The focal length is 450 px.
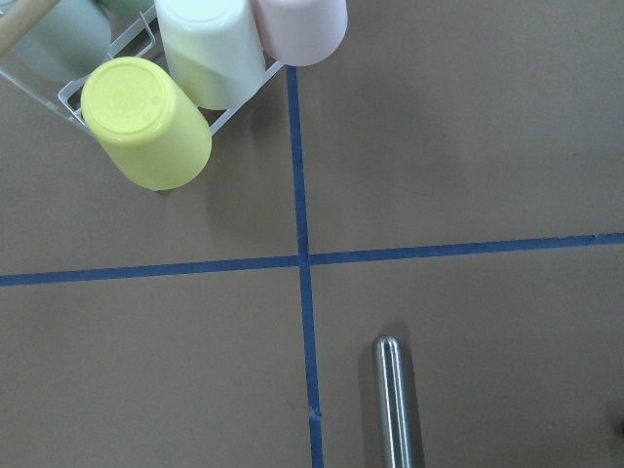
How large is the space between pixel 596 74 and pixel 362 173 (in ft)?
0.80

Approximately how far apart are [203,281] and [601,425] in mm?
372

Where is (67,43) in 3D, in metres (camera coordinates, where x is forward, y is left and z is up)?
(0.329, 0.179, 0.141)

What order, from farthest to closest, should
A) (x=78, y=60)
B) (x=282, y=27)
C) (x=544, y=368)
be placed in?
1. (x=544, y=368)
2. (x=78, y=60)
3. (x=282, y=27)

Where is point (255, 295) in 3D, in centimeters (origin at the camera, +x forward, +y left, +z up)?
(41.1, 5.1, -5.4)

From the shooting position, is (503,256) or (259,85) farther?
(503,256)

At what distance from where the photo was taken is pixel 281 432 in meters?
0.40

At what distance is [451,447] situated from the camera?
0.39 metres

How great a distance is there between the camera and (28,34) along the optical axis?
308 mm

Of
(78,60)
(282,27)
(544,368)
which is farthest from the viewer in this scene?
(544,368)

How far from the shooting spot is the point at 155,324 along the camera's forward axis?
41.0 centimetres

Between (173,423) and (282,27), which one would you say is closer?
(282,27)

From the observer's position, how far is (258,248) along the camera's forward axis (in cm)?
41.6

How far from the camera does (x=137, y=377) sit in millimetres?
405

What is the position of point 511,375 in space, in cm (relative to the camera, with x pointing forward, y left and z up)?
(39.8, -17.5, -12.2)

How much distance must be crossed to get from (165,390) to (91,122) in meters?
0.24

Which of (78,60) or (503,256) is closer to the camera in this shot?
(78,60)

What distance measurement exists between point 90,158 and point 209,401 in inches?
9.91

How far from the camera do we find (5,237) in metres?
0.42

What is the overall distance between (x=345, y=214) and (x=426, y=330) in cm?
12.6

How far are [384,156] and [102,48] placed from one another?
253 mm

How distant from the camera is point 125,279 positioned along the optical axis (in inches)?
16.35

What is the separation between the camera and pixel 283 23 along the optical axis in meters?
0.31
